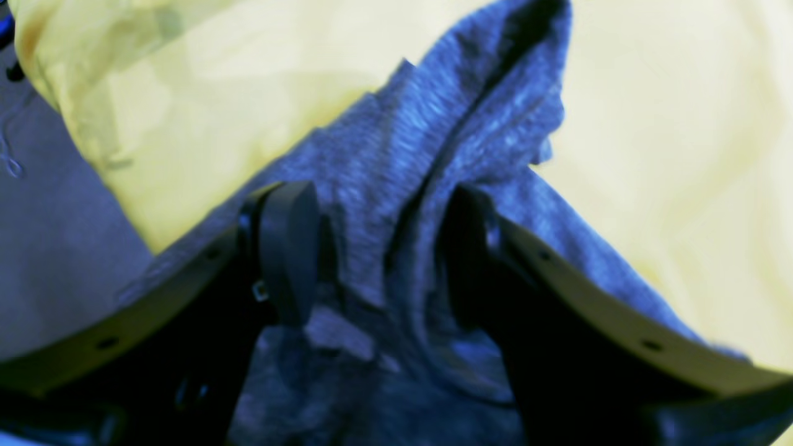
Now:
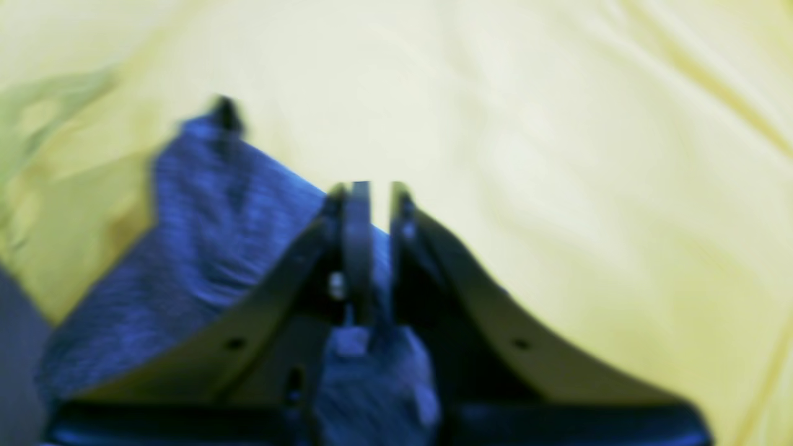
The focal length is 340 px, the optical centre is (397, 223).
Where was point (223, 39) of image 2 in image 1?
out of view
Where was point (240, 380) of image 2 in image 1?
on the gripper
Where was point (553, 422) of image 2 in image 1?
on the gripper
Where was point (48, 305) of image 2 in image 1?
[144, 214]
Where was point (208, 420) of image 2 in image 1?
on the gripper
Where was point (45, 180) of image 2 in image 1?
[156, 46]
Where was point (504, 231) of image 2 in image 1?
[767, 298]
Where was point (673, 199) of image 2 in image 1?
out of view
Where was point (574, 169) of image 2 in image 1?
out of view
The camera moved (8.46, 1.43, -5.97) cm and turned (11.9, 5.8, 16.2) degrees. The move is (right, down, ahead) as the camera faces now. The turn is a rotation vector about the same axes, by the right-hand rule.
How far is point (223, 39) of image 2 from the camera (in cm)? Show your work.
In image 1: out of view, so can't triangulate
Estimated depth ~ 24.8 cm
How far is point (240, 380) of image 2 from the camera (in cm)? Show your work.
In image 1: it moves with the camera, so can't triangulate
Estimated depth ~ 5.0 cm
